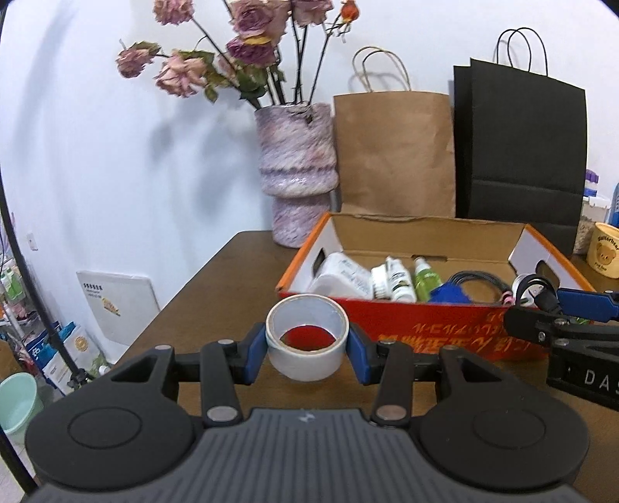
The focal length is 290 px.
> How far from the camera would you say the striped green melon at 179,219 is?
I'd need a view that shows the striped green melon, and this one doesn't.
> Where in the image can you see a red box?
425,329
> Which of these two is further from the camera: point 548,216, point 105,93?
Point 105,93
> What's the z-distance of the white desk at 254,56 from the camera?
I can't see the white desk here.
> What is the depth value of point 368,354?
About 10.9 cm
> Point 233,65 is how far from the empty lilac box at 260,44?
This photo doesn't show any empty lilac box.
